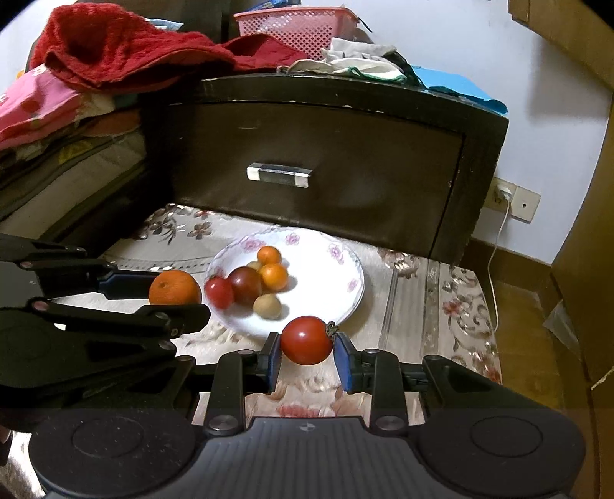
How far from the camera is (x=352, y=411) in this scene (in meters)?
0.23

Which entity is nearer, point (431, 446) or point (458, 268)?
point (431, 446)

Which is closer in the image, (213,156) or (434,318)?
(434,318)

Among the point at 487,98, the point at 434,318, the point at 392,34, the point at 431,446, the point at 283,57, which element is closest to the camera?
the point at 431,446

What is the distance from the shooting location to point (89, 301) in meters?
0.30

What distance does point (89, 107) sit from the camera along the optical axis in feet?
0.92

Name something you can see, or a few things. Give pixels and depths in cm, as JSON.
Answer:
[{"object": "tomato", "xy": [306, 340], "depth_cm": 13.0}]

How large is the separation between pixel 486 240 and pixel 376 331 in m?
0.61

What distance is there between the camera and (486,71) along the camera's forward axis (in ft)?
1.45

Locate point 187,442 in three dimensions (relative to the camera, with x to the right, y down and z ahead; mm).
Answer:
(-25, 36, 47)

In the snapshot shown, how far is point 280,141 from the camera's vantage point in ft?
1.12

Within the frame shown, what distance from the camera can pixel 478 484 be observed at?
0.03 metres

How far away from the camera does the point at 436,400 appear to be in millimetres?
66

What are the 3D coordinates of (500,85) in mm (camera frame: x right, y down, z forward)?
(452, -434, 447)

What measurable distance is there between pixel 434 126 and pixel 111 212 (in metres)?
0.49

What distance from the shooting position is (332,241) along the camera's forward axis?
1.177 feet

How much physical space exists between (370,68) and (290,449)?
1.375 feet

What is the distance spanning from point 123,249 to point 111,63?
0.30 metres
